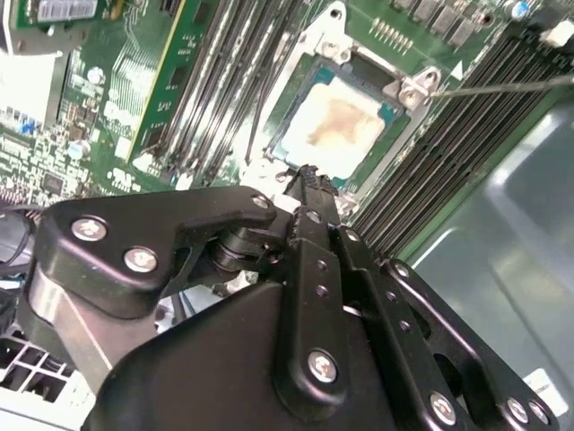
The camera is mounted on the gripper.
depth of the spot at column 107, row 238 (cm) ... 6.9
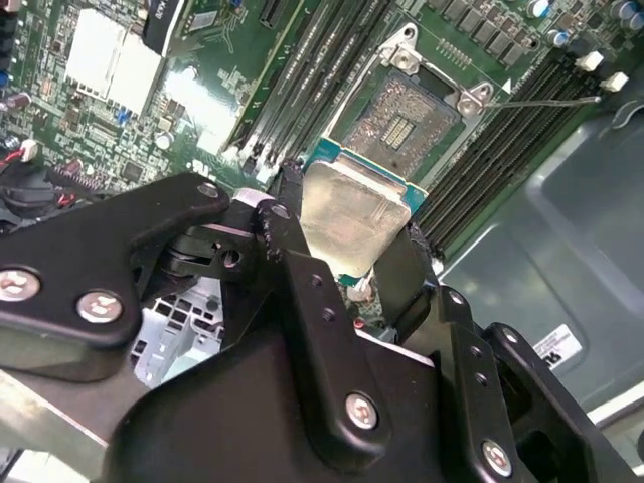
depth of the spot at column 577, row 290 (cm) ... 19.4
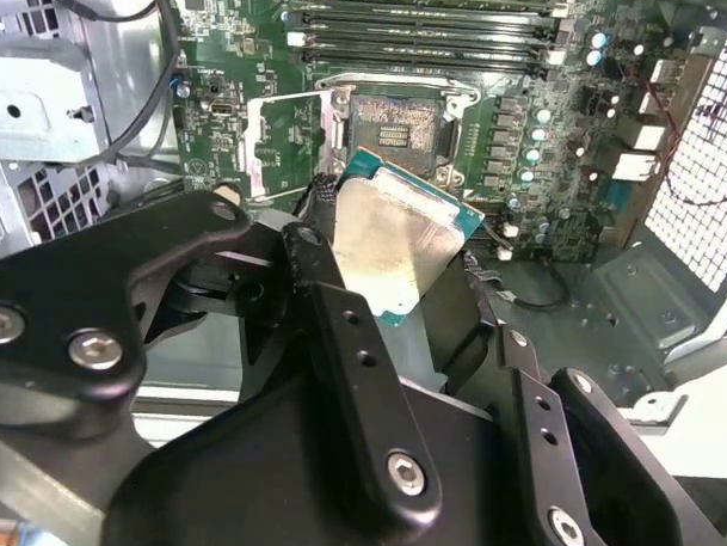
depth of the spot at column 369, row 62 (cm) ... 28.2
